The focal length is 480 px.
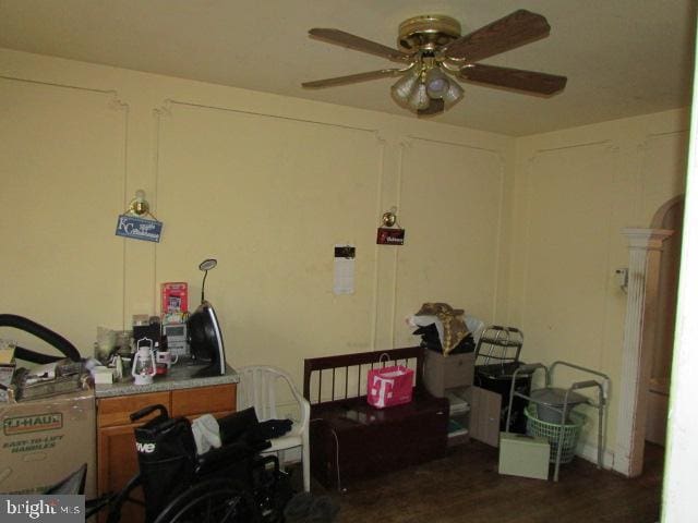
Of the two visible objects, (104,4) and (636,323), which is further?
(636,323)

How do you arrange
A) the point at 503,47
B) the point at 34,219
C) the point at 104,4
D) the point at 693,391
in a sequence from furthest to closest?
the point at 34,219 > the point at 104,4 > the point at 503,47 > the point at 693,391

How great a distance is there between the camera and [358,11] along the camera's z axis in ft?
6.72

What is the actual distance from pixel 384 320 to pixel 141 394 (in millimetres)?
2014

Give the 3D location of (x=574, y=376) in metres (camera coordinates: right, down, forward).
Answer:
(1.92, 0.98, 4.10)

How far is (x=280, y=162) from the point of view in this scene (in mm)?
3484

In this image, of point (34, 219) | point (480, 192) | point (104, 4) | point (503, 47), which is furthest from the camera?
point (480, 192)

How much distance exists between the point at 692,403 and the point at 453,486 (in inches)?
131

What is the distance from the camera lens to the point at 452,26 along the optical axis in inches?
80.4

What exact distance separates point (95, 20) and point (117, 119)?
80 centimetres

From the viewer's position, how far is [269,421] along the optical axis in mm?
3021

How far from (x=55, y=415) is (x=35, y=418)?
0.26 ft

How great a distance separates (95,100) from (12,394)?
1.72m

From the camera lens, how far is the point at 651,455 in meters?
3.98

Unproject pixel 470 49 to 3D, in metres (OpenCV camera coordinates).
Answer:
(0.44, -0.77, 1.74)

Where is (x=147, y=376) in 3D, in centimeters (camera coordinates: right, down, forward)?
(-109, 62, 261)

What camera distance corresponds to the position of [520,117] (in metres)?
3.78

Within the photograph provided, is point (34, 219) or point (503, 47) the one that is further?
point (34, 219)

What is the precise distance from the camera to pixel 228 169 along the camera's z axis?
10.9ft

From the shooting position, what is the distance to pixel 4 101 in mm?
2689

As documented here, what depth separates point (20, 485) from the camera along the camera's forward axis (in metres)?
2.27

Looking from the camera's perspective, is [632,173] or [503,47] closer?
[503,47]

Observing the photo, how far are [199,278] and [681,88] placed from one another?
129 inches
